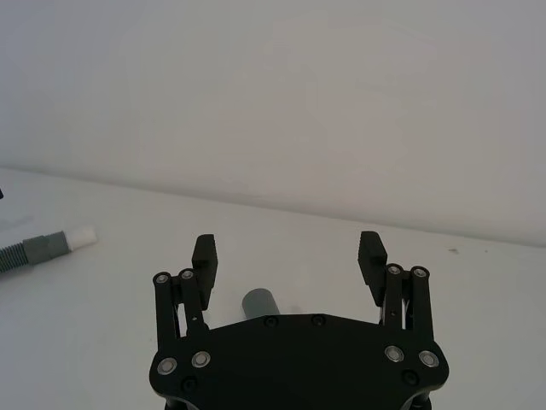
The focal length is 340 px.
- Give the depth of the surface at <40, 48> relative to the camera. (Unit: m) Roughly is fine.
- Maybe 0.46 m.
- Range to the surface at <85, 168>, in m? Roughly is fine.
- Maybe 0.56 m.
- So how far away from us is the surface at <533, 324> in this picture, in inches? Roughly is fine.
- Maybe 13 in.
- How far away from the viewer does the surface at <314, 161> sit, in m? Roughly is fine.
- Estimated at 0.45 m.
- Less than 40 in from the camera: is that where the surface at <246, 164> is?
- yep
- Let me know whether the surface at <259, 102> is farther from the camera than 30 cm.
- yep
